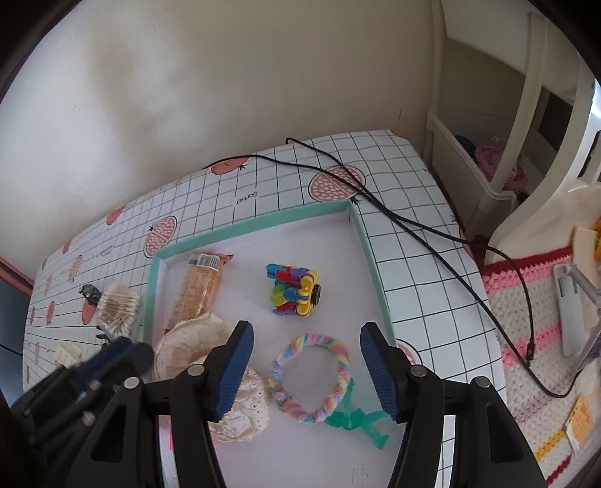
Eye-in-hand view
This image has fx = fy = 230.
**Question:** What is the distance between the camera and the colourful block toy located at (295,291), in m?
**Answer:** approx. 0.169 m

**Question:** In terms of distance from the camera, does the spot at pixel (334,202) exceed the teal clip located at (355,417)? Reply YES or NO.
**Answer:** YES

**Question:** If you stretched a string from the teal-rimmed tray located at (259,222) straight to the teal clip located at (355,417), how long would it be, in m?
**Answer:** approx. 0.191 m

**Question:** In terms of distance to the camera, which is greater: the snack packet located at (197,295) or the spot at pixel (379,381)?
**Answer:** the snack packet located at (197,295)

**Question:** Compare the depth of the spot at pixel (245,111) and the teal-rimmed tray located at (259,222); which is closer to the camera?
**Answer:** the teal-rimmed tray located at (259,222)

